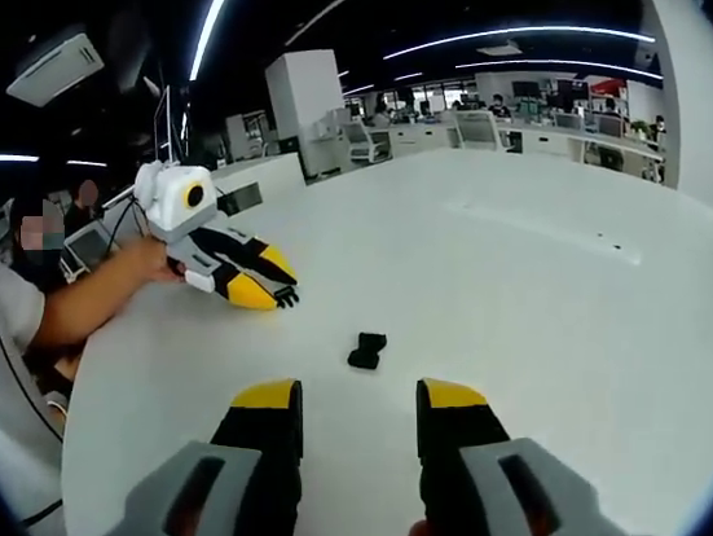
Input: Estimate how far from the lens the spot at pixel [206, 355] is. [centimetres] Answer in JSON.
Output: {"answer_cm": 20.7}
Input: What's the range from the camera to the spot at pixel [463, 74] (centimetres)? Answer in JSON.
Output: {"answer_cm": 402.3}
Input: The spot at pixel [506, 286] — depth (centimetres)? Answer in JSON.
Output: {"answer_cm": 21.1}
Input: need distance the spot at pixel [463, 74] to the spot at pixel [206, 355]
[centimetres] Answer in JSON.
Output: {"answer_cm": 585.2}
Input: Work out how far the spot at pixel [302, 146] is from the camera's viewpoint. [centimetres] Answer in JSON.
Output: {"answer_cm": 418.1}
